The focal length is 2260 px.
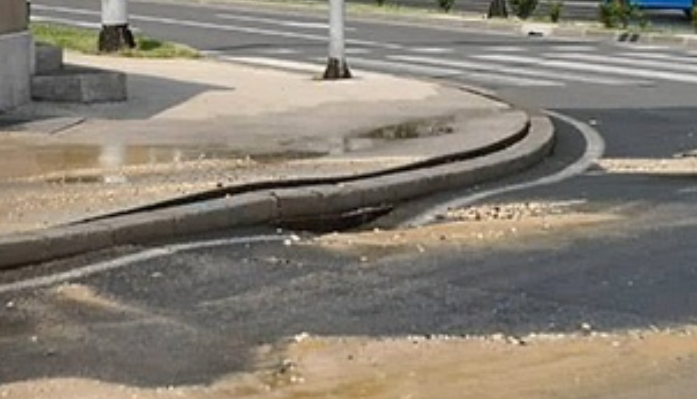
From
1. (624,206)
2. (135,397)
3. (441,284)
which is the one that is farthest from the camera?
(624,206)

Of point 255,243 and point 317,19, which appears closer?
point 255,243

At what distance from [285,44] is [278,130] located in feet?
48.6

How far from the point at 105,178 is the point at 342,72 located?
29.9 ft

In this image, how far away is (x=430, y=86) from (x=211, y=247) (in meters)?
10.7

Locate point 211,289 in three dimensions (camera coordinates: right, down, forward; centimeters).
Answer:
(-67, 44, 1096)

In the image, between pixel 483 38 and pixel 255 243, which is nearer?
pixel 255 243

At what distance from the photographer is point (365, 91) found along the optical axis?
21781 millimetres

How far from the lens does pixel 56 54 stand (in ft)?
71.0

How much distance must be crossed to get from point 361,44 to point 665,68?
5.89m

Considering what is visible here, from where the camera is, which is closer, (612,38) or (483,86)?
(483,86)

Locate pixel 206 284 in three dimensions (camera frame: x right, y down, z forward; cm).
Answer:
(-70, 42, 1108)

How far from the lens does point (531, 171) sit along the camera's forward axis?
16.3 m

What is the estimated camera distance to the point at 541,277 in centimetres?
1134

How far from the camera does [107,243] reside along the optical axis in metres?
12.1

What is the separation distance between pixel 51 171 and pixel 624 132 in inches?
254

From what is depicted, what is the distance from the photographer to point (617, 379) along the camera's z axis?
8.90 meters

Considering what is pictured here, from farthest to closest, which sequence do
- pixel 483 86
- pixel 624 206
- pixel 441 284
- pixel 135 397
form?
pixel 483 86, pixel 624 206, pixel 441 284, pixel 135 397

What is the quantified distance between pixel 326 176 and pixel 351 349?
5.07 m

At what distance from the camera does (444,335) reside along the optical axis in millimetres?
9779

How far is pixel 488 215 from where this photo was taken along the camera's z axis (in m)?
13.7

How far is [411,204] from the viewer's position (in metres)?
14.4

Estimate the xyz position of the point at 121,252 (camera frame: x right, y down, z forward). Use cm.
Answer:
(-121, 28, 1199)
